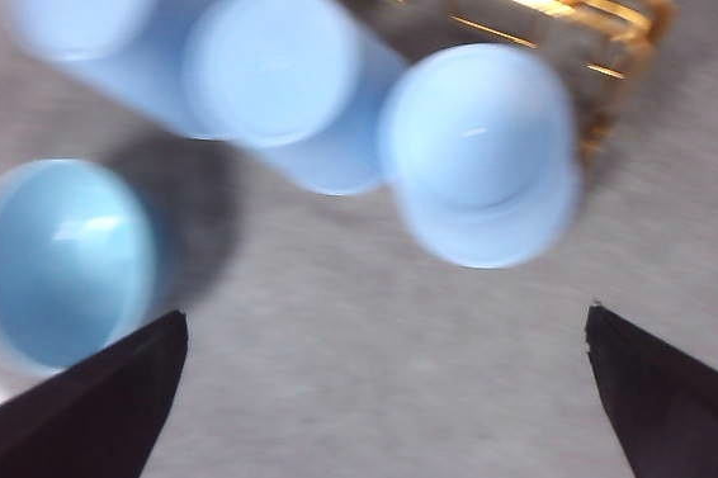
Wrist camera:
depth reading for the bowl seen at (60, 259): 38 centimetres
the bowl seen at (60, 259) horizontal side vs hand: Left
